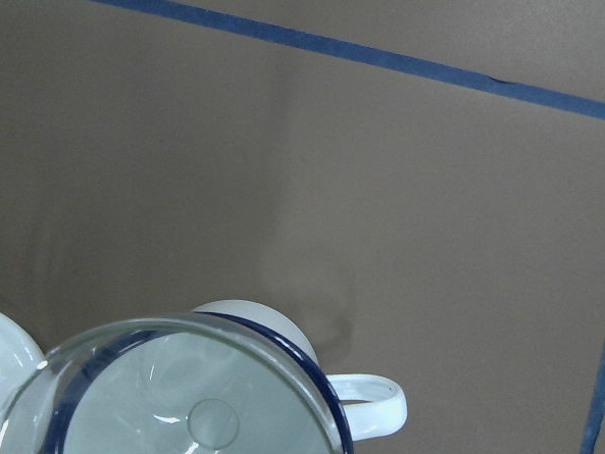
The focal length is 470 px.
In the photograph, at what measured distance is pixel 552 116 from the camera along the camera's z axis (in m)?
0.27

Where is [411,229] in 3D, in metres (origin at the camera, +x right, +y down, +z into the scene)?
(0.063, 0.001, 0.272)

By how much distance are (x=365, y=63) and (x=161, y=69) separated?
11.7cm

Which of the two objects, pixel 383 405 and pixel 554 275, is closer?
pixel 383 405

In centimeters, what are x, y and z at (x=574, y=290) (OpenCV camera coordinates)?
(15.8, 3.7, 27.2)

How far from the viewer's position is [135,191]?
27.1 centimetres

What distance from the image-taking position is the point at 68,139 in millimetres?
271

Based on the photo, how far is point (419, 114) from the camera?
0.27 m

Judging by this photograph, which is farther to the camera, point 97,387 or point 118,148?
point 118,148

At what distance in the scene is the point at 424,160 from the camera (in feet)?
0.89

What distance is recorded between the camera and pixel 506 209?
27.2 centimetres

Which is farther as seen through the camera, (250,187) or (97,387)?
(250,187)

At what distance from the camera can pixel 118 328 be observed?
0.19 m

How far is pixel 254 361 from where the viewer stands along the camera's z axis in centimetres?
18.3

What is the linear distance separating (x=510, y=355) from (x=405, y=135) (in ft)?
0.46

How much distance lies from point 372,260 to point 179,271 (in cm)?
11.1

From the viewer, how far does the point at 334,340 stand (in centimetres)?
27.0

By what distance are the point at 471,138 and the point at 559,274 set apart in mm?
94

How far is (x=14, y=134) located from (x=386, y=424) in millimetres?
252

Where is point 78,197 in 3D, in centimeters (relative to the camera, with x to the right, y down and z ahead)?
(-12.8, -1.7, 27.1)

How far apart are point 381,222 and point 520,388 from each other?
12.5cm
